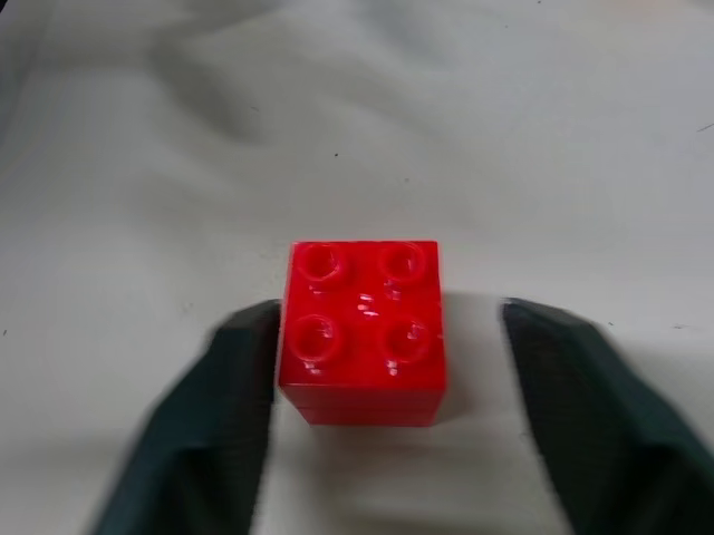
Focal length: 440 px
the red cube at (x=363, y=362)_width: 3.2 cm
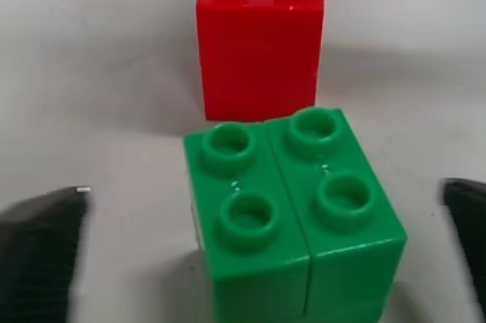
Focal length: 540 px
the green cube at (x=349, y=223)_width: 1.5 cm
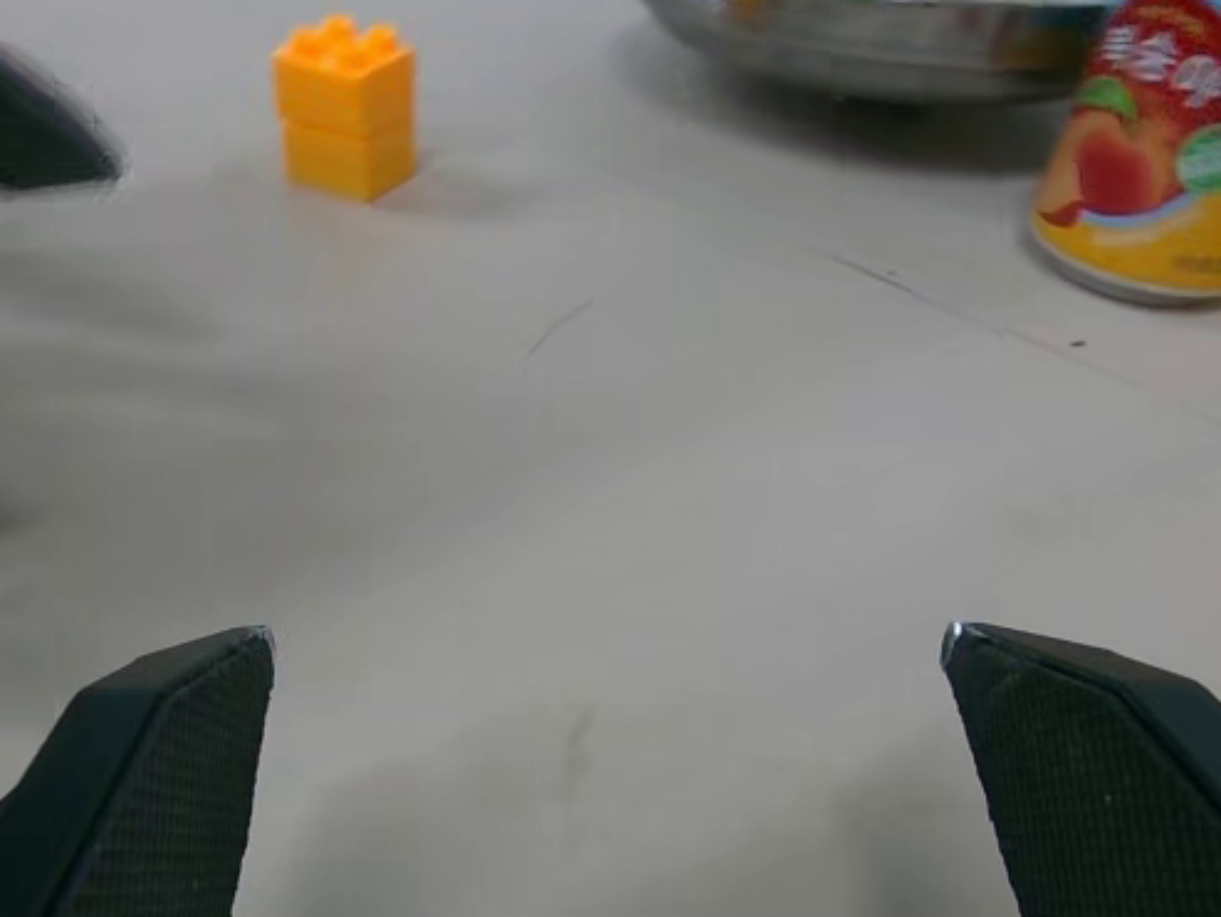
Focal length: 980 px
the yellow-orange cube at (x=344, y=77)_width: 4.2 cm
